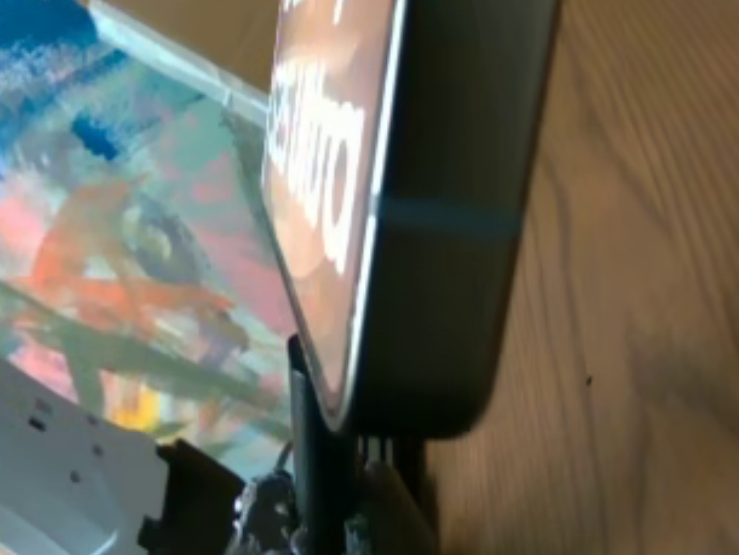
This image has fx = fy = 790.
<question>camera to the spot at (279, 427) longer than camera to the spot at (514, 350)? (Y/N)</question>
<answer>Y</answer>
<question>Please tell me the depth of the spot at (669, 195) as seen from the camera. Roughly is fine.</question>
<answer>~41 centimetres</answer>
<question>When you look at this picture and think about how far things are from the camera, which would you say is nearer, the spot at (13, 325) or the spot at (558, 287)?</question>
<answer>the spot at (558, 287)</answer>
<question>What distance separates the spot at (13, 52) from the camera? Roughly is fine.</question>
<answer>~81 centimetres</answer>
<question>Can you tell how far the spot at (606, 367) is from the camera? Roughly is fine.</question>
<answer>~39 centimetres</answer>
